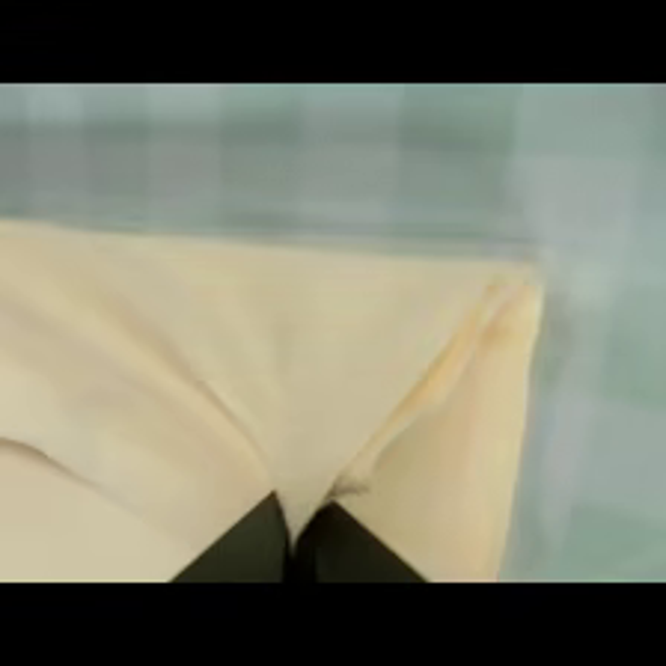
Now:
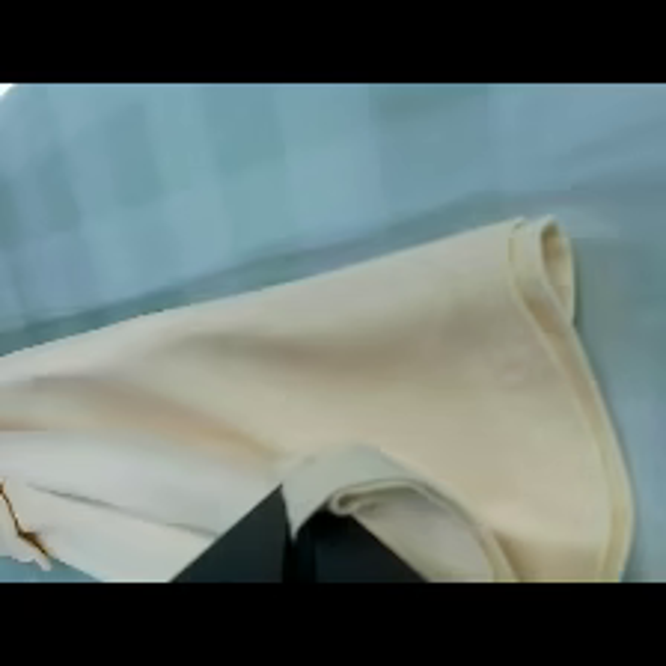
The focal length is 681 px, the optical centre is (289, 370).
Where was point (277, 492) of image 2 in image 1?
moved
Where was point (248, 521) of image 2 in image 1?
on the gripper
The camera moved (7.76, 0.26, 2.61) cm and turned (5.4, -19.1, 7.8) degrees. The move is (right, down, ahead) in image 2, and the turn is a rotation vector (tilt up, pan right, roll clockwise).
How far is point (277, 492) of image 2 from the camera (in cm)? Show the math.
In image 1: it moved, so can't triangulate
Depth by eye ≈ 18.7 cm
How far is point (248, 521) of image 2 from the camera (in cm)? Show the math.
In image 1: it moves with the camera, so can't triangulate
Depth by eye ≈ 16.4 cm
